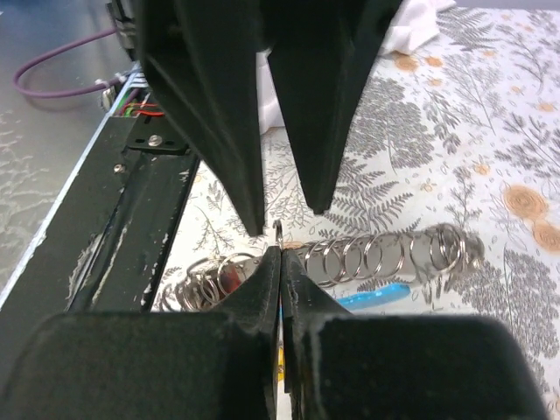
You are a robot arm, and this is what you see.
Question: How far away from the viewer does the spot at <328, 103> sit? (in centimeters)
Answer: Approximately 12.4cm

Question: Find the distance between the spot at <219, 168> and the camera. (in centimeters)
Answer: Approximately 13.7cm

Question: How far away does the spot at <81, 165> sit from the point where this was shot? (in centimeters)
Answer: Approximately 37.0cm

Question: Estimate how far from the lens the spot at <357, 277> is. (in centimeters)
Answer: Approximately 29.3cm

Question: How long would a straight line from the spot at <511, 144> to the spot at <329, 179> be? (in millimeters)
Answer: Approximately 335mm

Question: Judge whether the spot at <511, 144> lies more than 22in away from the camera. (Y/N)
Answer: N

